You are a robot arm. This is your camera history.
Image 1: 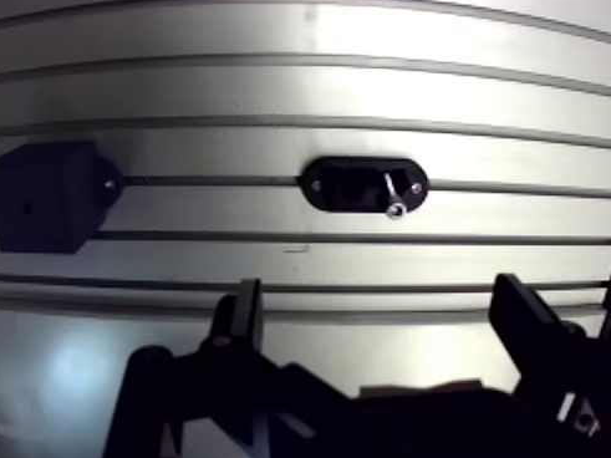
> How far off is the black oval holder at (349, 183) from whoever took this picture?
0.377 m
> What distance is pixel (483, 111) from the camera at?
0.372 m
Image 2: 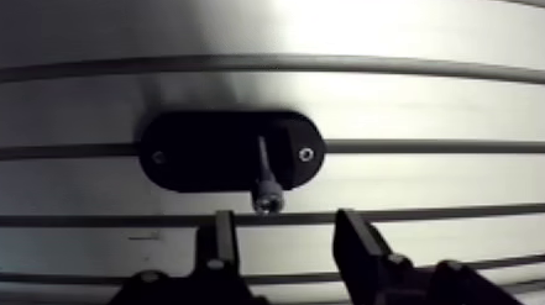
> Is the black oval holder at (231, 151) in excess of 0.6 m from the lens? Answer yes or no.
no
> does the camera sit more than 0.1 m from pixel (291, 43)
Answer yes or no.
yes
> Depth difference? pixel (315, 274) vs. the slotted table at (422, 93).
0.055 m
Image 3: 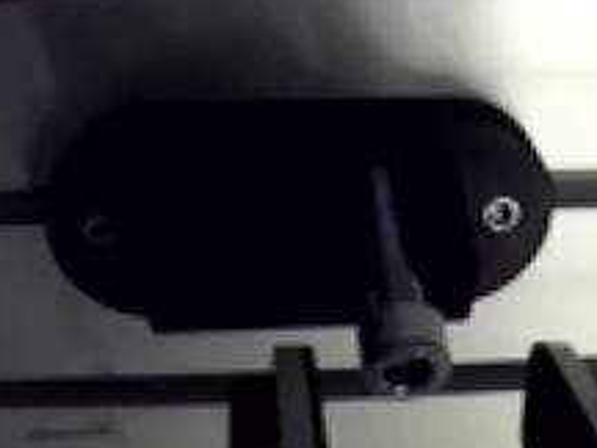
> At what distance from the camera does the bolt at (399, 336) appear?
0.181 m
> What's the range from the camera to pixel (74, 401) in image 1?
0.463 m
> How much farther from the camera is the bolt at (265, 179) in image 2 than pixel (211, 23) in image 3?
0.031 m
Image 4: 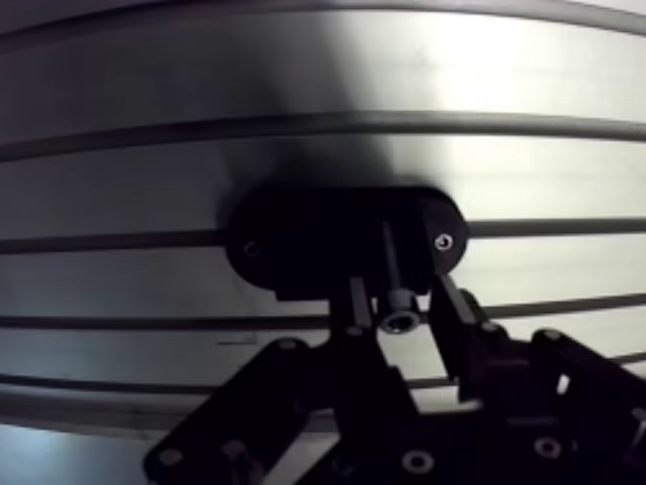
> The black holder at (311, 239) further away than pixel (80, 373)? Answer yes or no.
no
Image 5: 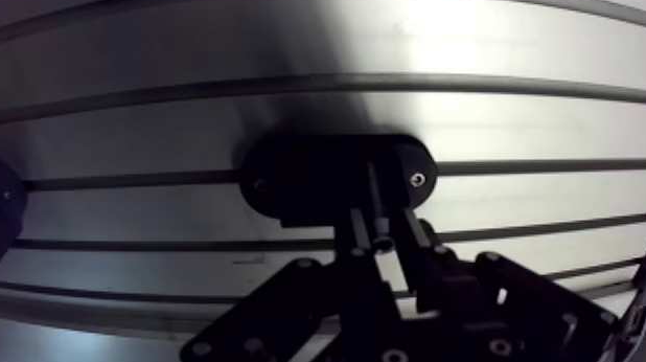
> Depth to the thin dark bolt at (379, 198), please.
0.186 m
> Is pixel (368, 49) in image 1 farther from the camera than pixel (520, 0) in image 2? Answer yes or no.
yes
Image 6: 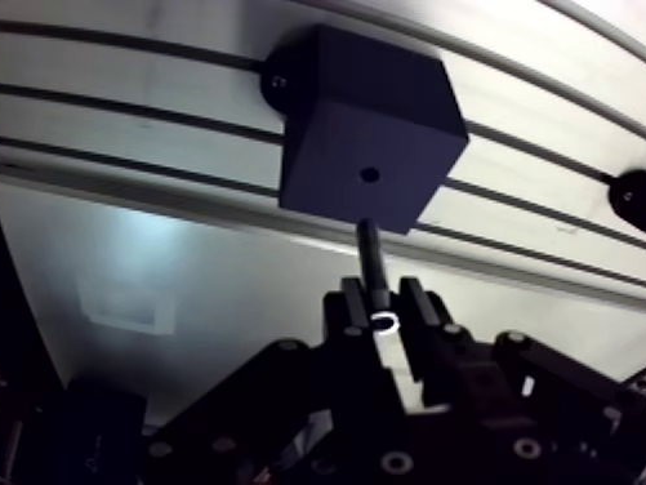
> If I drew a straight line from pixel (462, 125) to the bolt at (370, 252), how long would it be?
0.083 m
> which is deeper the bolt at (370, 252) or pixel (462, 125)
pixel (462, 125)
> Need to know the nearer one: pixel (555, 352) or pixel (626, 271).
pixel (555, 352)
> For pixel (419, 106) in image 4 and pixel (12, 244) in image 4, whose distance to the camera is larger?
pixel (12, 244) in image 4
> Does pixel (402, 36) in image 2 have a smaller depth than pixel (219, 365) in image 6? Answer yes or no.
yes
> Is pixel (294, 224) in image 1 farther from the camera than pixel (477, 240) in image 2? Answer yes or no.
yes
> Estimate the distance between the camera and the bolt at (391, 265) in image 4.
0.186 m
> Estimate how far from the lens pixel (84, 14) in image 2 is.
0.227 m
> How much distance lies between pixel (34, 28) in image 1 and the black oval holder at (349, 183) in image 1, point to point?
0.300 m
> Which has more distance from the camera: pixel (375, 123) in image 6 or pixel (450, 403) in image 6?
pixel (375, 123) in image 6
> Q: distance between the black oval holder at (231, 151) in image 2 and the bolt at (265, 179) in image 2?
0.033 m
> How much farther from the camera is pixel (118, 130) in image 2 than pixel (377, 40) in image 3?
0.051 m
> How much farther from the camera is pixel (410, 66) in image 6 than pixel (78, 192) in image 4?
0.045 m
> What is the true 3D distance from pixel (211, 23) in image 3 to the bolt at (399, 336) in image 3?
0.071 m
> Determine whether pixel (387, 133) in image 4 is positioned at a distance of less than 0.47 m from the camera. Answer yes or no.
yes
